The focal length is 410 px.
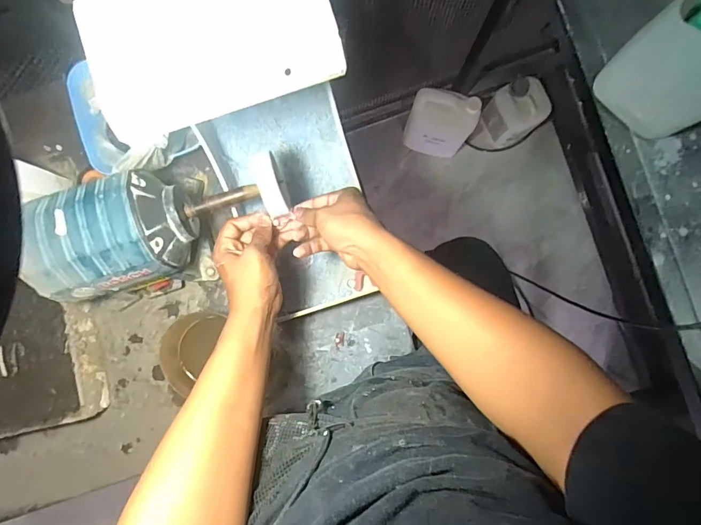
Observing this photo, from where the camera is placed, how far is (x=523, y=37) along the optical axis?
1.076m

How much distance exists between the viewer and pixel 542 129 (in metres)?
1.276

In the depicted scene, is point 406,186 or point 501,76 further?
point 406,186

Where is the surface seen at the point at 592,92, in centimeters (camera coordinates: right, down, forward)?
(38.0, -26.7, 64.5)

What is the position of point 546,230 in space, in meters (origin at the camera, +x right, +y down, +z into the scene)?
(0.644, -0.107, 1.348)

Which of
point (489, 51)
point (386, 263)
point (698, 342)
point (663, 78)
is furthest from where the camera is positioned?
point (489, 51)

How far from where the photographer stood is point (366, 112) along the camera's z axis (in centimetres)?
127.4

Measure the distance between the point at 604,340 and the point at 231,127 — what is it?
125.4cm

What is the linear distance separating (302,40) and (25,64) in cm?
56.8

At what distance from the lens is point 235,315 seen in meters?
0.451

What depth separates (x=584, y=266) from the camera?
128.0cm

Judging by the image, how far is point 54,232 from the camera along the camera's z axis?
0.455 m

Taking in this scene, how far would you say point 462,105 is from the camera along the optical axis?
1078mm

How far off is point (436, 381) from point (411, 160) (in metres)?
0.975

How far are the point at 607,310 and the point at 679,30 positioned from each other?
3.100ft

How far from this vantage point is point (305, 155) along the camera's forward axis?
63.0 centimetres

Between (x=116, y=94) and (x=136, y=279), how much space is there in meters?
0.252

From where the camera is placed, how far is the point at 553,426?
0.316 m

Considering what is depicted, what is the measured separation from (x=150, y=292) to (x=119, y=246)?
17.2 cm

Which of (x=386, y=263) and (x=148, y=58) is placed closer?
(x=148, y=58)

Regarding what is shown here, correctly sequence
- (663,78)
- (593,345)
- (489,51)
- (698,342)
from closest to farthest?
(663,78) < (698,342) < (489,51) < (593,345)

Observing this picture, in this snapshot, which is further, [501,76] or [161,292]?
[501,76]

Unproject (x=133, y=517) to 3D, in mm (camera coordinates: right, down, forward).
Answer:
(-171, 201, 323)
